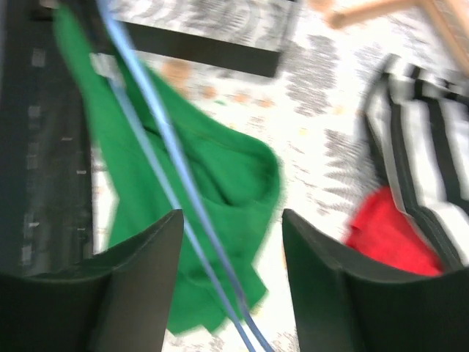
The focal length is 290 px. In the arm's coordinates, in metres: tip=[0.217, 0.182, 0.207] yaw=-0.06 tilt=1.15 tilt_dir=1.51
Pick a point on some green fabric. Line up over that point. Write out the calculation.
Green fabric: at (235, 168)
Spot straight below the gripper: (233, 236)
Error right in the image: about 0.003 m
Error up in the image: about 0.069 m
Image right, in the arm's axes = (cos(yaw), sin(yaw)) = (cos(-0.06), sin(-0.06)) = (0.998, -0.060)
Image up, in the arm's axes = (-sin(yaw), cos(yaw)) = (0.060, 0.998)
Move = error right * image right + error up * image up = 0.003 * (0.998, -0.060) + 0.069 * (0.060, 0.998) = (0.007, 0.069) m
New position = tip + move = (0.217, 0.182) + (0.007, 0.069) = (0.224, 0.251) m
Distance to move = sqrt(0.007^2 + 0.069^2) = 0.069 m
Lined up to begin with (within 0.02 m)? 0.069 >= 0.02, so no
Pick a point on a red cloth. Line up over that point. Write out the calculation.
Red cloth: at (383, 235)
Spot straight below the gripper: (233, 236)
Error right in the image: about 0.156 m
Error up in the image: about 0.003 m
Image right, in the arm's axes = (cos(yaw), sin(yaw)) = (cos(-0.06), sin(-0.06)) = (0.998, -0.060)
Image up, in the arm's axes = (-sin(yaw), cos(yaw)) = (0.060, 0.998)
Move = error right * image right + error up * image up = 0.156 * (0.998, -0.060) + 0.003 * (0.060, 0.998) = (0.156, -0.006) m
New position = tip + move = (0.217, 0.182) + (0.156, -0.006) = (0.373, 0.176) m
Distance to move = sqrt(0.156^2 + (-0.006)^2) = 0.156 m
Lined up to begin with (within 0.02 m)? 0.156 >= 0.02, so no
